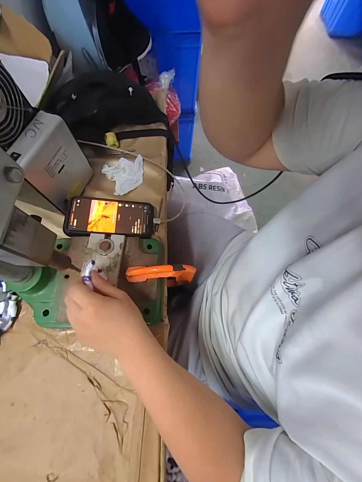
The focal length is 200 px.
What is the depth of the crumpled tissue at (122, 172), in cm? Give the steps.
Edges: (102, 173), (141, 156)
Real span across the line of sight ≈ 9.8 cm
Span in pixels = √((141 - 102)² + (173 - 156)²) = 43 px
Distance from the camera = focal length × real span / span in pixels = 200 × 9.8 / 43 = 45.6 cm
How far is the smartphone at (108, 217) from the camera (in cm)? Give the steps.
Edges: (65, 216), (153, 217)
Real span across the line of sight ≈ 17.9 cm
Span in pixels = √((153 - 65)² + (217 - 216)²) = 88 px
Distance from the camera = focal length × real span / span in pixels = 200 × 17.9 / 88 = 40.7 cm
